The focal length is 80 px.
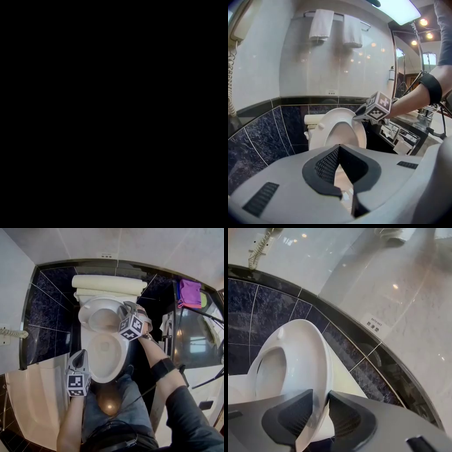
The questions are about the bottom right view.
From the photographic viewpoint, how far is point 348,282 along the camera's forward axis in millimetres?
363

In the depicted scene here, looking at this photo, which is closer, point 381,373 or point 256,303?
point 381,373

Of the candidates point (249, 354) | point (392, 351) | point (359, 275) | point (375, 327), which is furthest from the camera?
point (249, 354)

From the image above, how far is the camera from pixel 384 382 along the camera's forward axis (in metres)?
0.23

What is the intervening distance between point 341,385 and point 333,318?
11.31 inches

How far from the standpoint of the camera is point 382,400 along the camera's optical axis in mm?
213

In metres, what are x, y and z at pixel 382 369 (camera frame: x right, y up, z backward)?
(0.132, -0.084, -0.235)

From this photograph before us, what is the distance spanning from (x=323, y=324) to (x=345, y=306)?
0.14 metres

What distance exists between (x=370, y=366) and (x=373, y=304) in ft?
0.69

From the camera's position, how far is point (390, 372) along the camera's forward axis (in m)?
0.22

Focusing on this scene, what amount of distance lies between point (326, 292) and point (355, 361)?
0.41 metres

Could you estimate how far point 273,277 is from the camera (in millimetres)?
277

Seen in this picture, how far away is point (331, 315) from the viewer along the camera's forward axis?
0.40m

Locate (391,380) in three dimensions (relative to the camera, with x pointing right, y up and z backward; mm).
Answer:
(155, -110, -214)

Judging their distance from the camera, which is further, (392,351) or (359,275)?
(359,275)

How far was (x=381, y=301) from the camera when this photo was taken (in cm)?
27.0

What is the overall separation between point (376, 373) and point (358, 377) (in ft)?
0.21

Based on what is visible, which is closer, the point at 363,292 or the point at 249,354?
the point at 363,292

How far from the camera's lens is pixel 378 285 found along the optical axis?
280 millimetres

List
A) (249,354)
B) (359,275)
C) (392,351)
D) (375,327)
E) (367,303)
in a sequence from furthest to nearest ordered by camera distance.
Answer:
(249,354) > (359,275) > (367,303) > (375,327) > (392,351)

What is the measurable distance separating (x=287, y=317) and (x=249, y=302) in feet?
0.79

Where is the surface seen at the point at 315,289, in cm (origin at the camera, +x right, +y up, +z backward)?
(-13.7, 31.5, -46.4)

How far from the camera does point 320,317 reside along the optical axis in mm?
448
